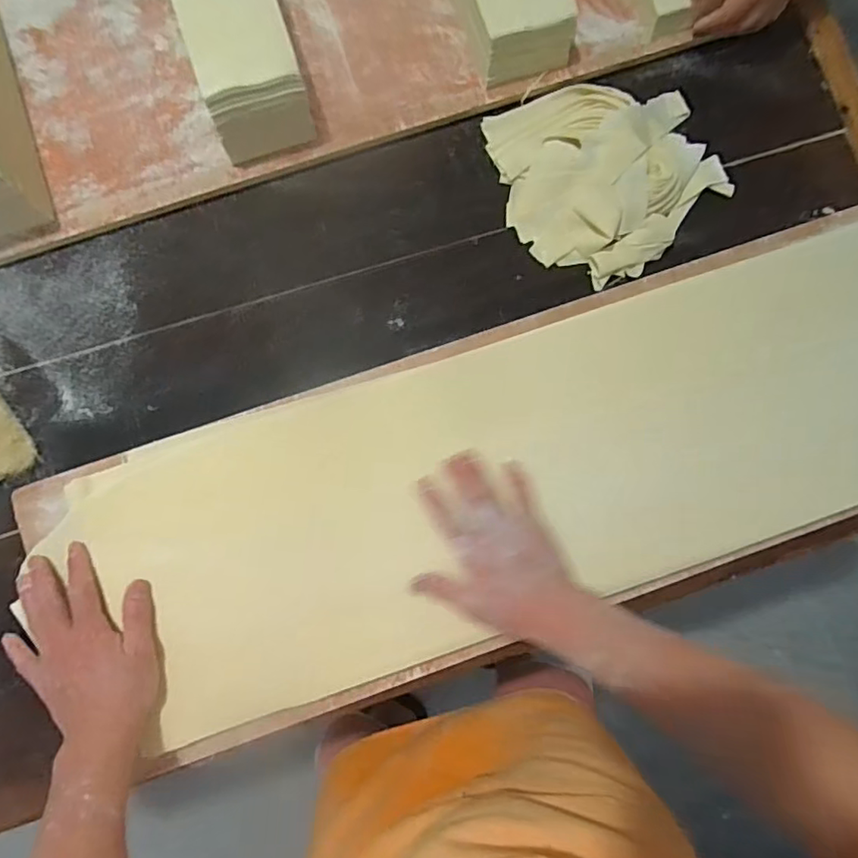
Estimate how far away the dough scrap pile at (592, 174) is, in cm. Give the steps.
Edges: (506, 222), (706, 145)
Real size ≈ 22.8 cm
Size in pixels = √((706 − 506)² + (222 − 145)²) = 214 px
Focal length ≈ 580 px
Distance from the camera = focal length × real size ÷ size in pixels = 580 × 22.8 ÷ 214 = 61.8 cm
